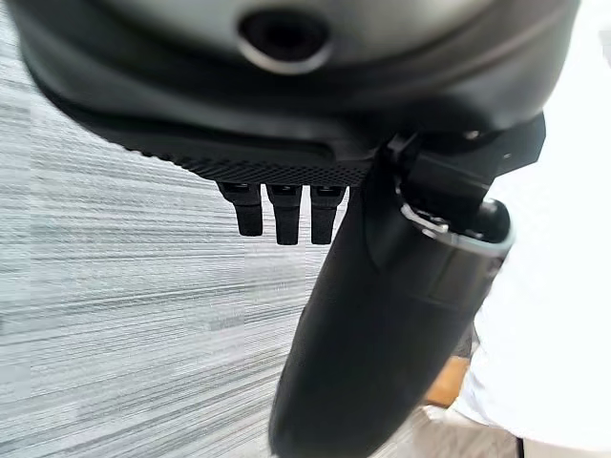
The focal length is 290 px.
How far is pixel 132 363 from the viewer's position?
21.68 inches

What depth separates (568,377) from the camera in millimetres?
727

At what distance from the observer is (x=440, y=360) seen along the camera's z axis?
72 millimetres

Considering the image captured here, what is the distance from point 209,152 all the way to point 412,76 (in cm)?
4.3

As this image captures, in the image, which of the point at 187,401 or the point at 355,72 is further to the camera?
the point at 187,401

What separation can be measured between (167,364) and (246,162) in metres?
0.654

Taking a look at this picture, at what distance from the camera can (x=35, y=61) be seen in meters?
0.044

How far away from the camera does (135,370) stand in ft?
1.817

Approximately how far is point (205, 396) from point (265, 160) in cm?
72.1

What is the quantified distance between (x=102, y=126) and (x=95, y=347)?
0.619 metres

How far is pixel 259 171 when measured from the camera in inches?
3.08

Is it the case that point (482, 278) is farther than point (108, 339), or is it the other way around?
point (108, 339)

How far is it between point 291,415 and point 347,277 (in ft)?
0.172

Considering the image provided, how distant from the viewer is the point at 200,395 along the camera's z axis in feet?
2.082

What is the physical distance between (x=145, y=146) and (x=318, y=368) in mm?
68

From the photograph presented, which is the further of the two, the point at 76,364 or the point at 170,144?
the point at 76,364

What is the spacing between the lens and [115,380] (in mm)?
535

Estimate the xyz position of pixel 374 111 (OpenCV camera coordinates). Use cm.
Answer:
(1.0, -2.3, 5.0)

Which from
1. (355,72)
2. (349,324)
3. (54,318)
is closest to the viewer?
(355,72)

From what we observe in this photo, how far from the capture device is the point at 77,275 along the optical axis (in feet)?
1.618

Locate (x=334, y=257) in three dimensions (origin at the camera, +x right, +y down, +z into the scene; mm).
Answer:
(4, 4, 73)

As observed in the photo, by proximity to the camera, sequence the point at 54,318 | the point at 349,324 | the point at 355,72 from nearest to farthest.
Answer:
the point at 355,72 → the point at 349,324 → the point at 54,318

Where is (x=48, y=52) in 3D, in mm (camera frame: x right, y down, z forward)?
(-40, -28, 42)
